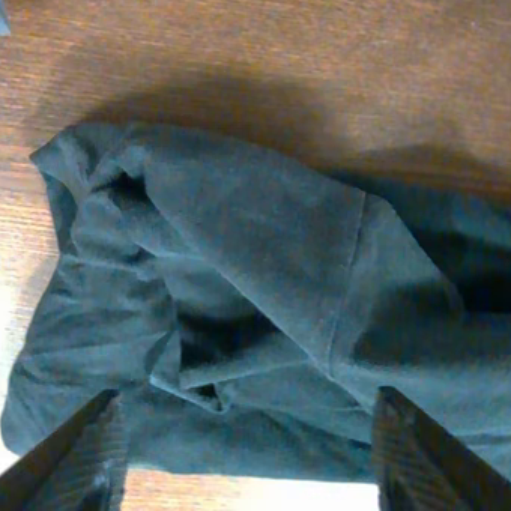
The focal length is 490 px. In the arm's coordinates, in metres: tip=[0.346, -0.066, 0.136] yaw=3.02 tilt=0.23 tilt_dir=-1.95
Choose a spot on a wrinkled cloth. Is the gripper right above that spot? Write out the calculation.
Wrinkled cloth: pixel (269, 287)
Going straight down, the gripper lands at: (237, 280)
Offset right in the image ≈ 0.012 m
Offset up in the image ≈ -0.003 m
Image right, in the arm's axes = (cos(yaw), sin(yaw)) = (cos(3.02), sin(3.02)) = (-0.993, 0.121)
Image up, in the arm's axes = (-sin(yaw), cos(yaw)) = (-0.121, -0.993)
Move = offset right × image right + offset up × image up = 0.012 × (-0.993, 0.121) + (-0.003) × (-0.121, -0.993) = (-0.012, 0.004) m
Target = tip + move = (0.346, -0.066) + (-0.012, 0.004) = (0.334, -0.062) m
Distance to move = √((-0.012)² + 0.004²) = 0.013 m
Lined up (within 0.02 m)? 0.013 < 0.02, so yes
